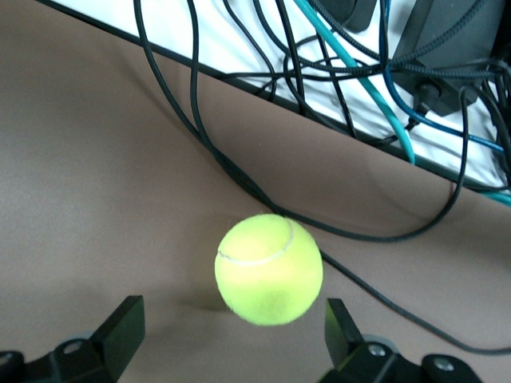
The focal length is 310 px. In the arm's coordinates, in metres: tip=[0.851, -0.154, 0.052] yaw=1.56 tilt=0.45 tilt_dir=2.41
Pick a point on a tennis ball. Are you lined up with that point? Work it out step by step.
Tennis ball: pixel (268, 265)
Where the gripper would land: (236, 305)
Gap right in the image: about 0.013 m
Gap up in the image: about 0.021 m
Image right, in the arm's axes = (cos(yaw), sin(yaw)) = (cos(1.56), sin(1.56)) = (0.011, 1.000)
Image up, in the arm's axes = (-sin(yaw), cos(yaw)) = (-1.000, 0.011)
Move = gap right * image right + gap up * image up = 0.013 * (0.011, 1.000) + 0.021 * (-1.000, 0.011) = (-0.021, 0.013) m
Goal = tip + move = (0.851, -0.154) + (-0.021, 0.013) = (0.830, -0.141) m
Length of the move = sqrt((-0.021)^2 + 0.013^2) = 0.025 m
Lined up (within 0.02 m)? 0.025 >= 0.02, so no
